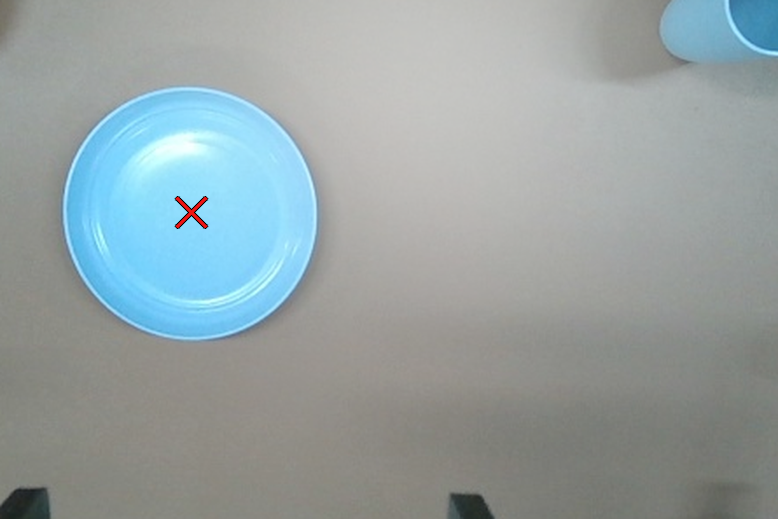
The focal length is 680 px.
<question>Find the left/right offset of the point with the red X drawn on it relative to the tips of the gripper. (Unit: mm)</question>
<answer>left by 73 mm</answer>
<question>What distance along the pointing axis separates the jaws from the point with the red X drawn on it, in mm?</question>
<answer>390 mm</answer>
